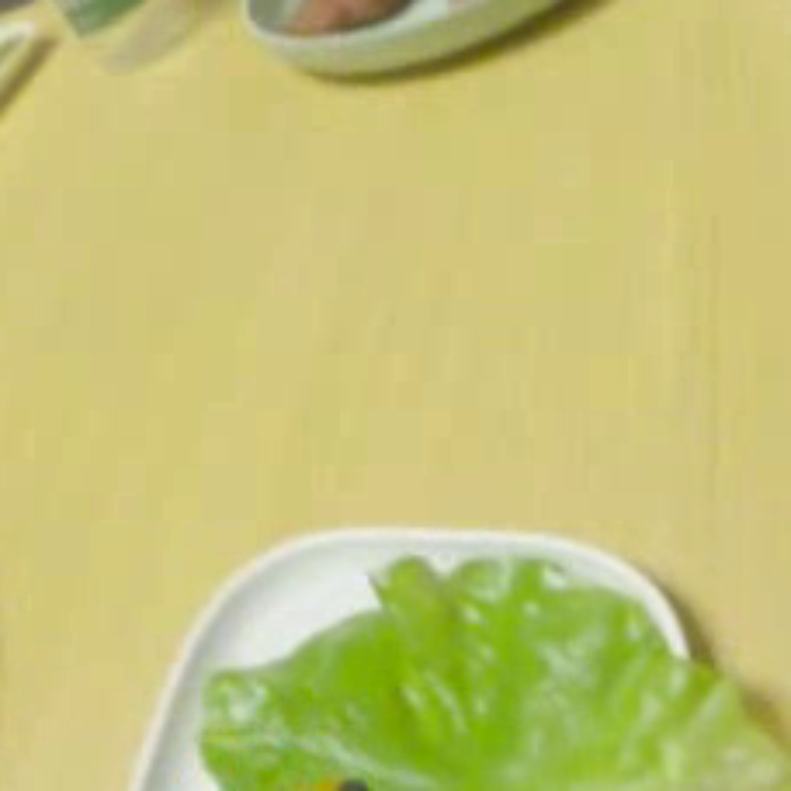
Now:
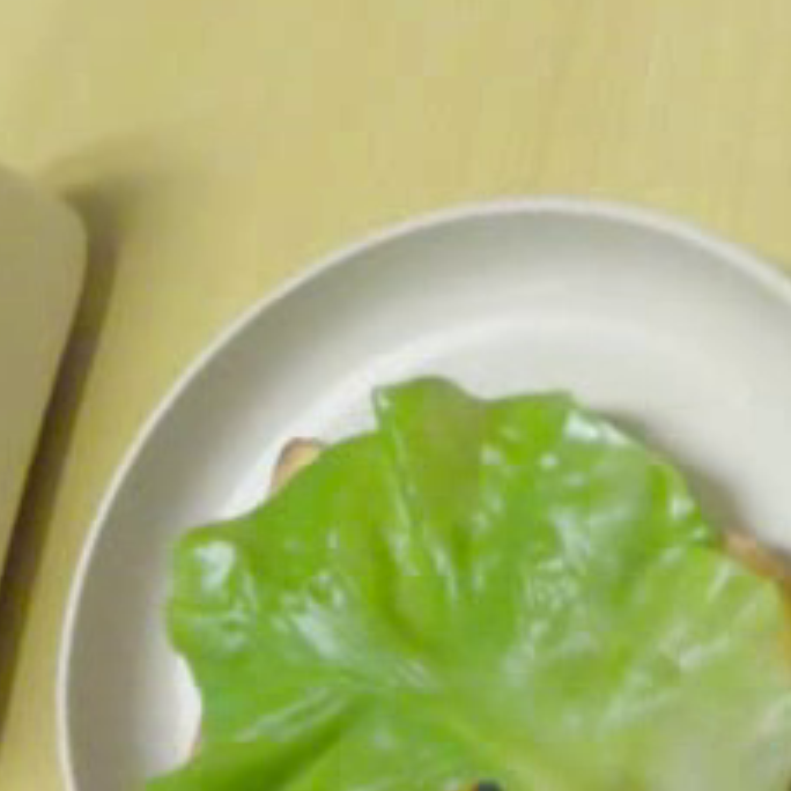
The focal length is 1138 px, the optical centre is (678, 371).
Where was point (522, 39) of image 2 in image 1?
out of view
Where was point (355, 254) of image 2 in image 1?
out of view
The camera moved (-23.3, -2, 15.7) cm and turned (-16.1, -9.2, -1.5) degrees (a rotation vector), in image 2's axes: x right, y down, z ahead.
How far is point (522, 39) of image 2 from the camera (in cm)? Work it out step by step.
Match in image 1: out of view, so can't triangulate
Depth ≈ 31.0 cm
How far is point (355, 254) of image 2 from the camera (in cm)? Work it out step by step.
Match in image 1: out of view, so can't triangulate
Depth ≈ 24.5 cm
